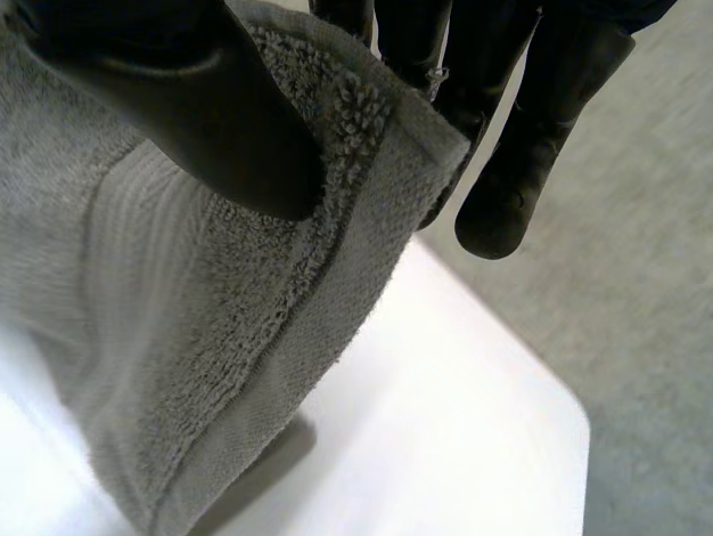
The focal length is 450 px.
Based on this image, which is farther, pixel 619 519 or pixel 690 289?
pixel 619 519

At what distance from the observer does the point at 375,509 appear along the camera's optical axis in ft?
1.187

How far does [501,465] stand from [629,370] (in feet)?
0.886

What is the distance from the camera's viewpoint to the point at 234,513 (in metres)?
0.300

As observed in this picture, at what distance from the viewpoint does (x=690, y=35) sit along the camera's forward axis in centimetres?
47.9

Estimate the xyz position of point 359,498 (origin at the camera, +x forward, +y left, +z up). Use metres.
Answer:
(0.360, -0.002, -0.184)

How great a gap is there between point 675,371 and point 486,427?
28.8 cm

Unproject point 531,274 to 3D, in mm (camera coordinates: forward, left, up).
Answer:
(641, -248, -9)

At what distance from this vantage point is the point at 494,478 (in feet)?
1.506

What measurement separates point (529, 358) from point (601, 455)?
0.188 meters

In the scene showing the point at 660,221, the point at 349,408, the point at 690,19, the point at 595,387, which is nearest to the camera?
the point at 349,408

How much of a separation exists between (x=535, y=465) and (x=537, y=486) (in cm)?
2.6

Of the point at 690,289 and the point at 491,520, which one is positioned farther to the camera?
the point at 690,289

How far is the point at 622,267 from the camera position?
0.582 metres

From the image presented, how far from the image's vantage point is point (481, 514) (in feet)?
1.379

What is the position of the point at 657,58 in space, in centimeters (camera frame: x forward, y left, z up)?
(49.8, -33.6, 23.3)

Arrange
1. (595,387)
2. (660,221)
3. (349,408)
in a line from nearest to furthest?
1. (349,408)
2. (660,221)
3. (595,387)

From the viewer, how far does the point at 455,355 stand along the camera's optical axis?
1.825 ft

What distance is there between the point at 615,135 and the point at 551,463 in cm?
39.8

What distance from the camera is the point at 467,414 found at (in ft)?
1.631

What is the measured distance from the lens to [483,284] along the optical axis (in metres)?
0.679

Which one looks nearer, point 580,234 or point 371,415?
point 371,415

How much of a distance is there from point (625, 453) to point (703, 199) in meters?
0.374
